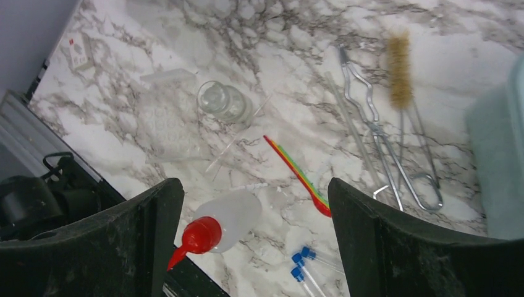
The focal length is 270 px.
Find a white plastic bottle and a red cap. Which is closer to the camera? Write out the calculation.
White plastic bottle: at (226, 216), depth ≈ 28.9 cm
Red cap: at (202, 231), depth ≈ 25.8 cm
Comparison: 25.8 < 28.9
Closer: red cap
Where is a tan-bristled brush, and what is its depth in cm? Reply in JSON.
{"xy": [401, 89], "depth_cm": 33.1}
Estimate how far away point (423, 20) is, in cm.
33.1
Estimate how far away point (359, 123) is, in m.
0.351
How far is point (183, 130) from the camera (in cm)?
42.0
